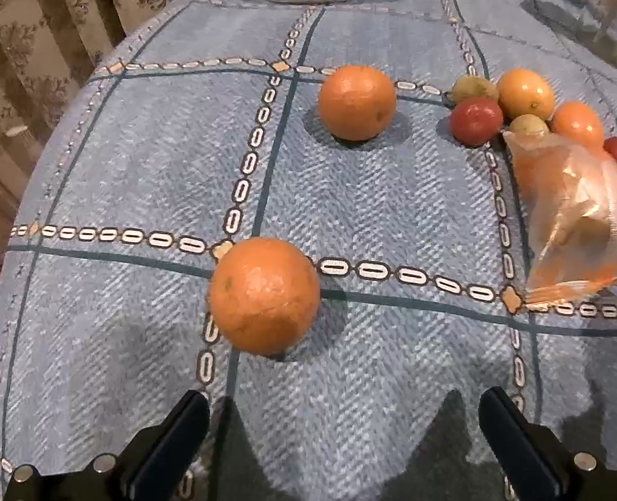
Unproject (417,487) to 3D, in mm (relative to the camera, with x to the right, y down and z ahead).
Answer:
(38, 85, 93)

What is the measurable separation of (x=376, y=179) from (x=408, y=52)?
0.124 metres

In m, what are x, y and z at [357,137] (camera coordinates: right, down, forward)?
(0.023, -0.056, 0.157)

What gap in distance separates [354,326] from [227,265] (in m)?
0.052

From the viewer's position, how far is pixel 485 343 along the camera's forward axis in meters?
0.116

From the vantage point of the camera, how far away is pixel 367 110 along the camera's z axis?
0.476ft

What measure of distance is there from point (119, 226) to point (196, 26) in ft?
0.625

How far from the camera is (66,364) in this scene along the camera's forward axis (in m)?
0.117

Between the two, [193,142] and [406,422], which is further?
[193,142]

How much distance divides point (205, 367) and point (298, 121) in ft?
0.419

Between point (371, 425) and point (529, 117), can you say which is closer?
point (371, 425)

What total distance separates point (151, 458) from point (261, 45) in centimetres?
24.0

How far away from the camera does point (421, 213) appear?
14.4cm

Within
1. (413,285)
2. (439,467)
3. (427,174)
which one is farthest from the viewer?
(427,174)

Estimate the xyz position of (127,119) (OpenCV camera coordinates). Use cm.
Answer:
(-11.2, -8.3, 17.3)

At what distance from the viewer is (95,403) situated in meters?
0.110

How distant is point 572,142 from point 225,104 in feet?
0.584

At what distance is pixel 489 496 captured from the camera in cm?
8.7

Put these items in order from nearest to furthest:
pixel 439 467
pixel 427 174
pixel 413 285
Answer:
pixel 439 467 → pixel 413 285 → pixel 427 174

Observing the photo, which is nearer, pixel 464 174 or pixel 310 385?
pixel 310 385

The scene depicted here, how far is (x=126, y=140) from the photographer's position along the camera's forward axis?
0.167m

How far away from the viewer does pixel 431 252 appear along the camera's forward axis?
13.5cm

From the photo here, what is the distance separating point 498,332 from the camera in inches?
4.63
